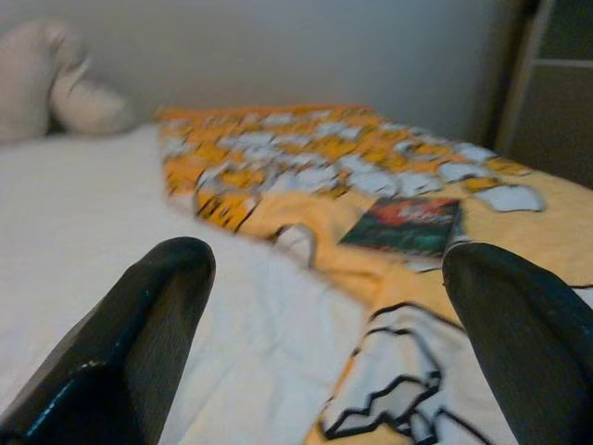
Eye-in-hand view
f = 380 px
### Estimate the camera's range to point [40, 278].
48.2 cm

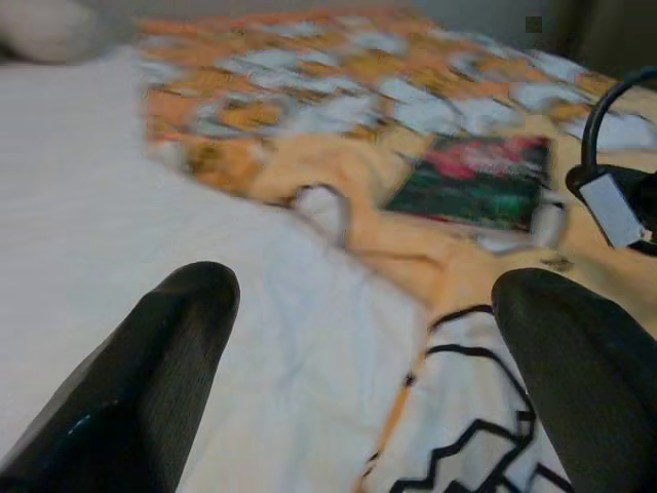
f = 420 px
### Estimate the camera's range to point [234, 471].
25.4 cm

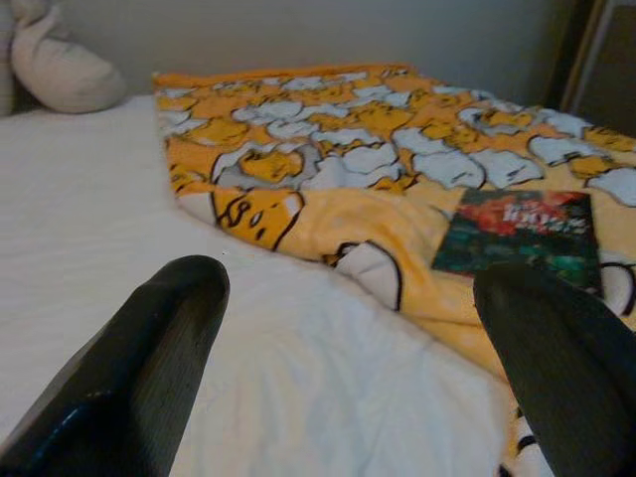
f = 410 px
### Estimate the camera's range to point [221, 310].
10.0 cm

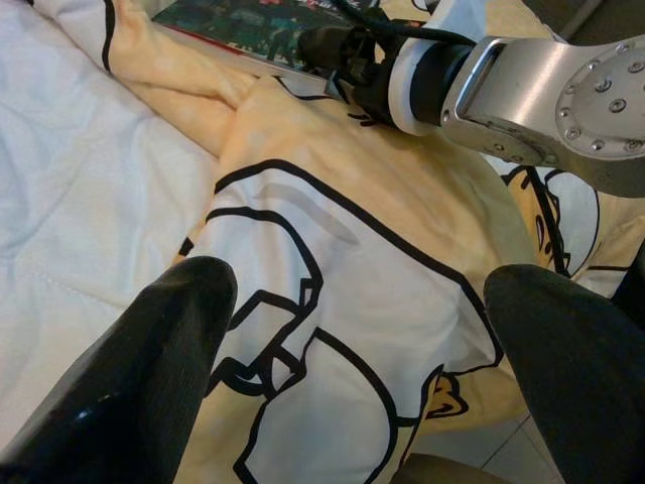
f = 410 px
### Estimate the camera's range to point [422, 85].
23.4 cm

